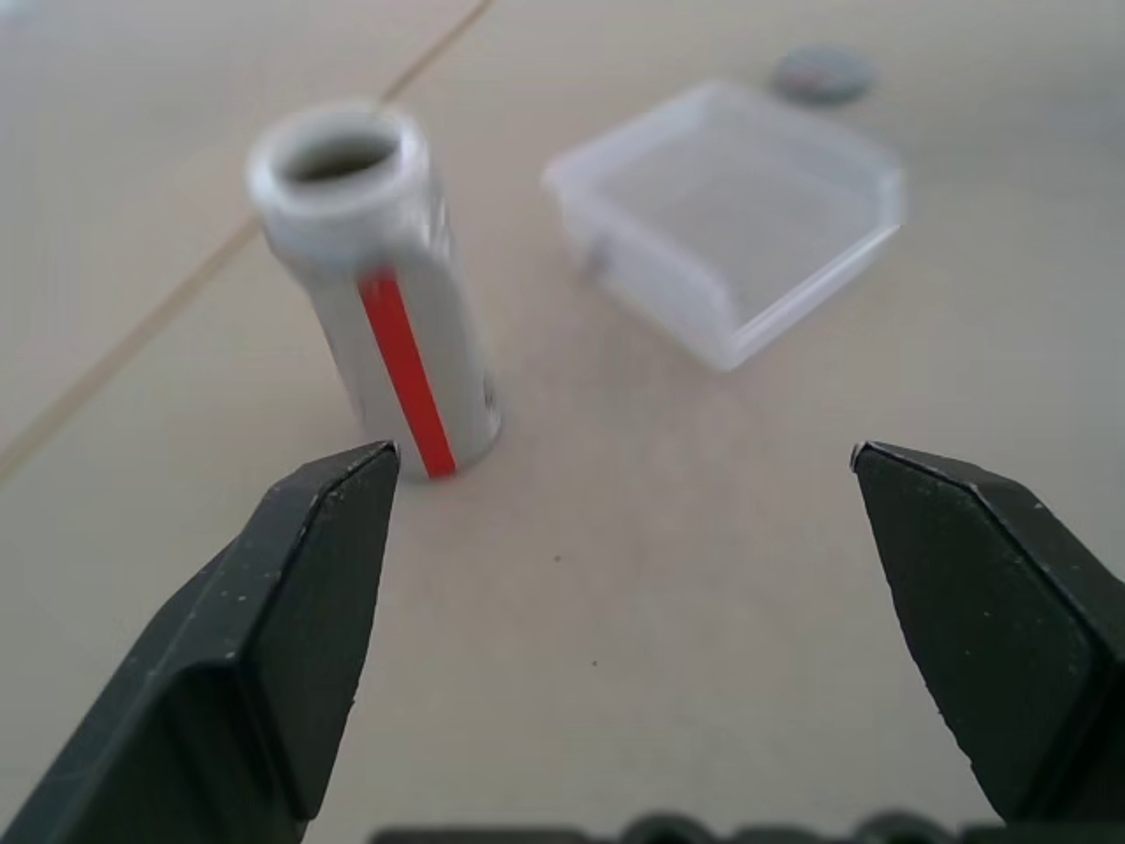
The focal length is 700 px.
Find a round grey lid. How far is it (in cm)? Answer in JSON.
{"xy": [823, 72], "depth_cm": 35.4}
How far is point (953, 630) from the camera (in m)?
0.079
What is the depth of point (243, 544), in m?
0.068
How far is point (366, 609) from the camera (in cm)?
8.7
